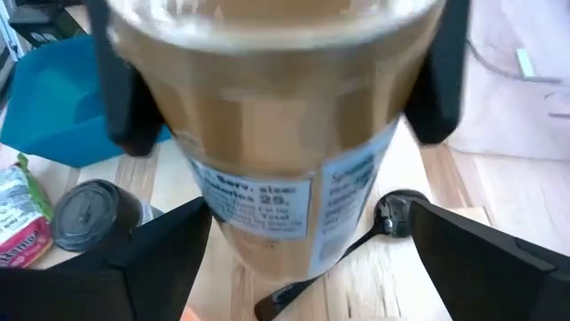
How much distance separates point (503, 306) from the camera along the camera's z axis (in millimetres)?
67

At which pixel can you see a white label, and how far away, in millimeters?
[266, 201], 61 millimeters

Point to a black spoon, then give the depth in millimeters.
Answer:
[374, 226], 236 millimeters

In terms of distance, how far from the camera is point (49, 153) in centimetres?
28.0

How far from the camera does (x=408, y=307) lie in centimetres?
21.6

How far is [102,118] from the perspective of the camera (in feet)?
0.848

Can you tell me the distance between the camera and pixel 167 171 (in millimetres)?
300

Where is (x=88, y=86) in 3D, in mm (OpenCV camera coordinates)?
(-248, -95, 362)

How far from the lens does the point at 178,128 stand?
52mm

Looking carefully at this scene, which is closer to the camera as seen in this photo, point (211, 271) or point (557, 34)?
point (211, 271)

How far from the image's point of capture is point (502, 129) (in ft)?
0.871

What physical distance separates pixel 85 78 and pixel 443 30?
415 millimetres

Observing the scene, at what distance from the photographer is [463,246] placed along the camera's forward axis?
0.259 ft

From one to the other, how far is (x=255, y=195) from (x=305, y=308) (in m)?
0.199

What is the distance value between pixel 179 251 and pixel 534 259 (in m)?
0.087

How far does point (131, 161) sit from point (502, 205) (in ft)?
1.169

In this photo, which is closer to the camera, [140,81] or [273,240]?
[140,81]

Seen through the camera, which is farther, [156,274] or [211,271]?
[211,271]

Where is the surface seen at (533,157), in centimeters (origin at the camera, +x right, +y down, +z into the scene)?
(21.4, -0.4, 24.8)

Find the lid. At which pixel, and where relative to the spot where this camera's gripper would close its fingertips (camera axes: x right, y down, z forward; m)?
(85, 212), offset (-0.129, 0.011, 0.062)
